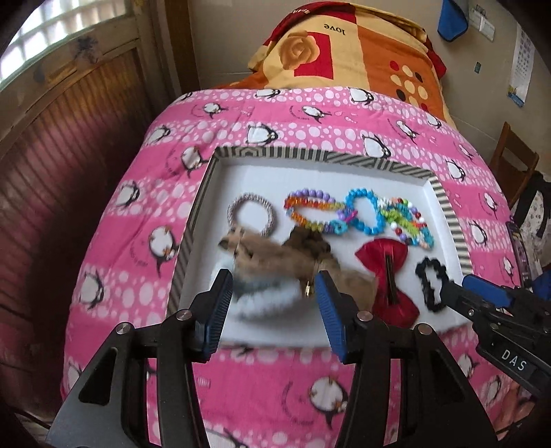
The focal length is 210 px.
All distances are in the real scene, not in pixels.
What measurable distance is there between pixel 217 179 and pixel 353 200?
0.18 metres

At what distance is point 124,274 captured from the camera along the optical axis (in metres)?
0.20

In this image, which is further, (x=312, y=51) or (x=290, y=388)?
(x=312, y=51)

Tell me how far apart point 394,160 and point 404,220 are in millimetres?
129

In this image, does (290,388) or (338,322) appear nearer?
(338,322)

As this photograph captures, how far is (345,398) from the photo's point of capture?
143mm

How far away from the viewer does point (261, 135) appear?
1.055ft

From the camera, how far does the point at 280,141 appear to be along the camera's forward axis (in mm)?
315

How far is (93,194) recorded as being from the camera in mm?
333

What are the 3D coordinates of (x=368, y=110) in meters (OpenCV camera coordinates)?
(0.188, -0.226, 0.343)

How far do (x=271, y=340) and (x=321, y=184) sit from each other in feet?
0.66

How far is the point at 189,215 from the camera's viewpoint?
0.669 ft

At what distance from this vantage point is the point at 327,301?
9.6 cm

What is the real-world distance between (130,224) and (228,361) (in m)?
0.20

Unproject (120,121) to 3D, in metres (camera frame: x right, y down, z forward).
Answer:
(-0.364, -0.250, 0.365)

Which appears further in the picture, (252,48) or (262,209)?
(252,48)

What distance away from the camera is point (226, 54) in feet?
1.71

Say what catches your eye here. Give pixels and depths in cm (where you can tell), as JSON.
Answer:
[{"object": "grey hair tie", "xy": [251, 213]}, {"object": "pink blanket", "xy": [137, 275], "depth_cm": 20.1}, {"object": "red bow clip", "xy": [388, 275], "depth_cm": 18.9}, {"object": "wooden chair", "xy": [513, 162]}, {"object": "wooden panel wall", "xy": [69, 154]}, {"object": "black scrunchie", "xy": [430, 283], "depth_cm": 18.1}]
